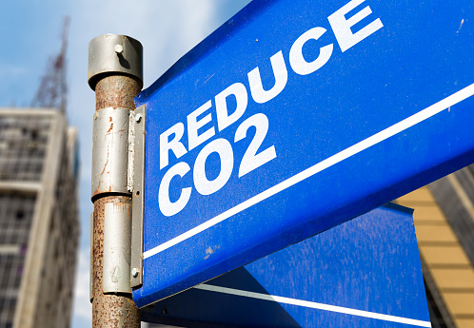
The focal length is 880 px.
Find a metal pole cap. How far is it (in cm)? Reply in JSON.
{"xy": [114, 57], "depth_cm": 120.8}
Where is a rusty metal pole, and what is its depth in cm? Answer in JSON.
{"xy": [111, 177], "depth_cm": 113.7}
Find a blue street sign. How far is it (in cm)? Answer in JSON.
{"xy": [316, 281], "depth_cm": 127.5}
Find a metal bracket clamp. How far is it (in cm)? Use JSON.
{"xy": [138, 193], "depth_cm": 114.0}
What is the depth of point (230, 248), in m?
1.001
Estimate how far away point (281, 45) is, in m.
1.055
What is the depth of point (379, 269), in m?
1.340
